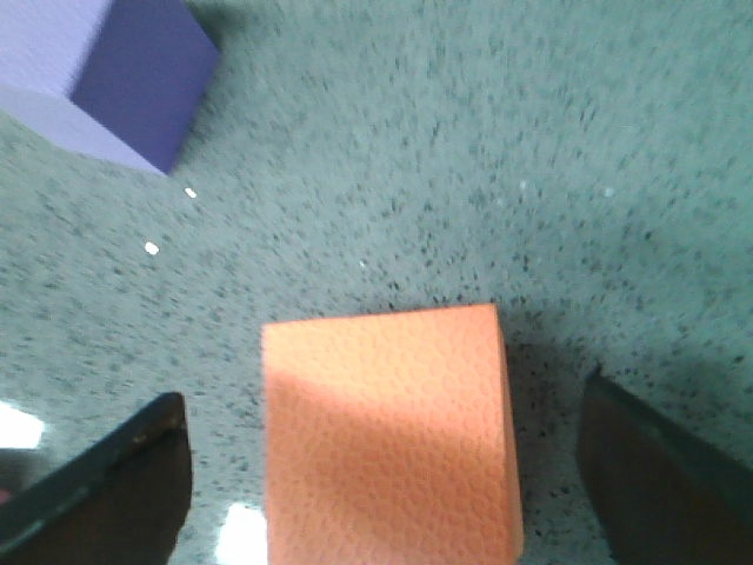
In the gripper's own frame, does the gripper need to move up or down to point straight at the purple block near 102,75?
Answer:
Move the gripper up.
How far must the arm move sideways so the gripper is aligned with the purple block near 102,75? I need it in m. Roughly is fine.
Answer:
About 0.09 metres to the left.
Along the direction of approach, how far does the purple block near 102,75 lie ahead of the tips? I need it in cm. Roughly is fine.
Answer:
The purple block near 102,75 is 11 centimetres ahead.
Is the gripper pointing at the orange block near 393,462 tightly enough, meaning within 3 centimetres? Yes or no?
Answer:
yes
